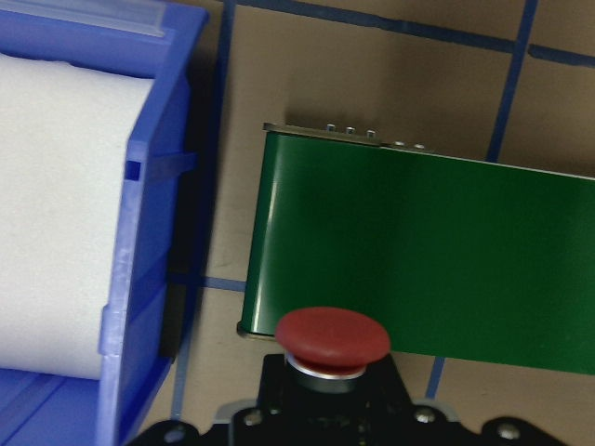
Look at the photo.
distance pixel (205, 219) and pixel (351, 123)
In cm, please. roughly 15.1 cm
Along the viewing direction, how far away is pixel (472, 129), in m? roughly 0.367 m
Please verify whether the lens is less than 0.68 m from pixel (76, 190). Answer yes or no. yes
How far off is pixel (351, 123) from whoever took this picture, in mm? roughly 364 mm
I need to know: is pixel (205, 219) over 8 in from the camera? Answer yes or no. yes
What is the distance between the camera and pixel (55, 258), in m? roughly 0.350 m
